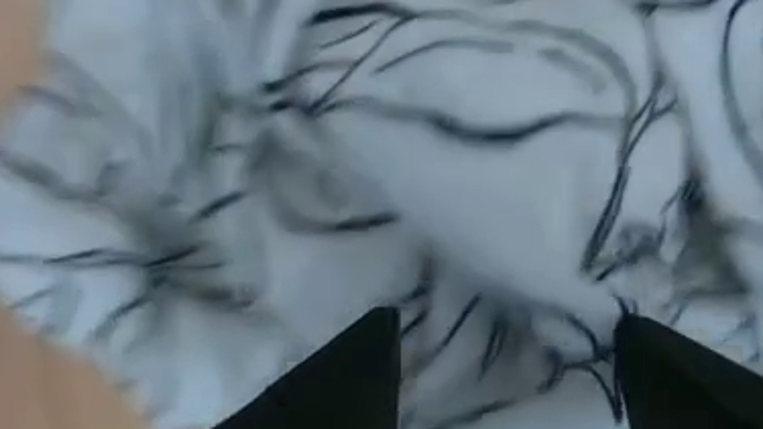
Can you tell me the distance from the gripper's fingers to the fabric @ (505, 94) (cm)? about 4 centimeters
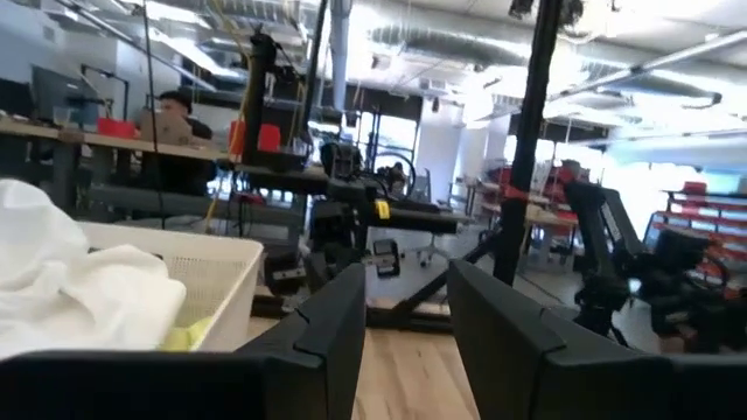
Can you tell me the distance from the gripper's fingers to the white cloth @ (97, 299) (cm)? about 26 centimeters
